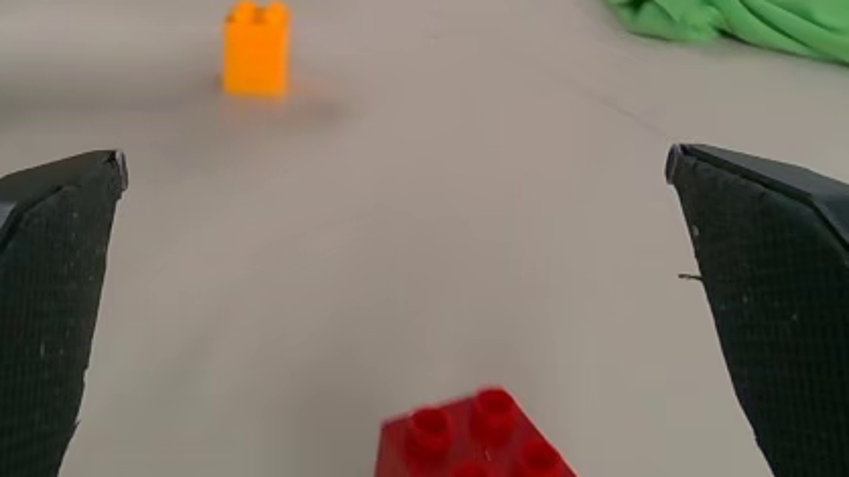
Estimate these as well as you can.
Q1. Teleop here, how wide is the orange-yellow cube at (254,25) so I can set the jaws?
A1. 3.3cm

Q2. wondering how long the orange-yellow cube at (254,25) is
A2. It measures roughly 4.9cm.

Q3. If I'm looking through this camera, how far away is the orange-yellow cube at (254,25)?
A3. Maybe 41.2cm.

